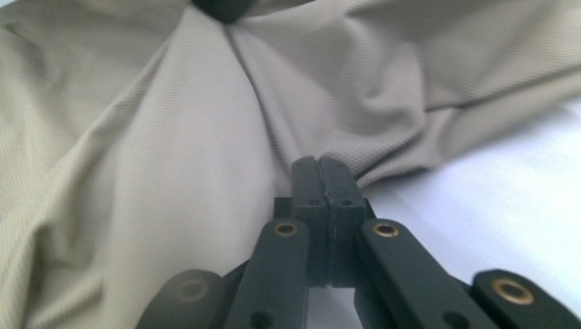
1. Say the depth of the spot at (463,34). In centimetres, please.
Around 13.0 centimetres.
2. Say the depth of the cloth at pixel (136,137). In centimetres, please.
Around 10.8 centimetres.
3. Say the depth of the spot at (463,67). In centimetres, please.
Around 12.9 centimetres.
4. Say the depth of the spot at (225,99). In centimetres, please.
Around 12.2 centimetres.
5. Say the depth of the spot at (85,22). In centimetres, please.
Around 16.2 centimetres.
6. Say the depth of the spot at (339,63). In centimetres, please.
Around 13.0 centimetres.
